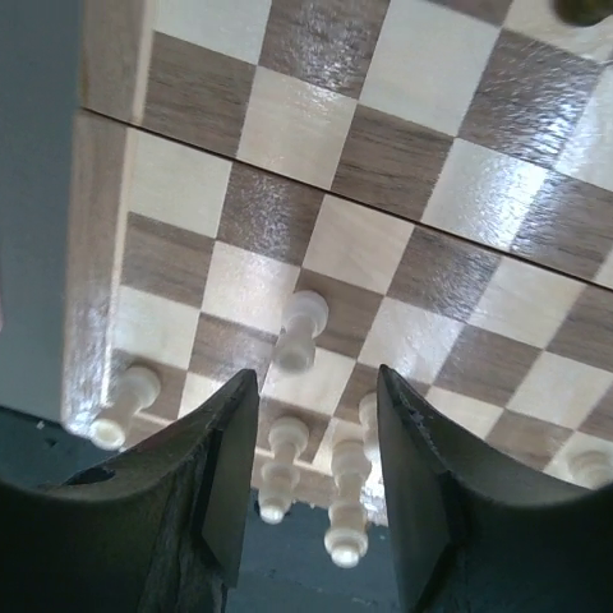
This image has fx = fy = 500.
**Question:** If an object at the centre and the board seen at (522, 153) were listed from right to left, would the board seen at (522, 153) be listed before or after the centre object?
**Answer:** before

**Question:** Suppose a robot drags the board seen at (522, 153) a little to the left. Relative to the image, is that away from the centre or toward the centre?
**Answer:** toward the centre

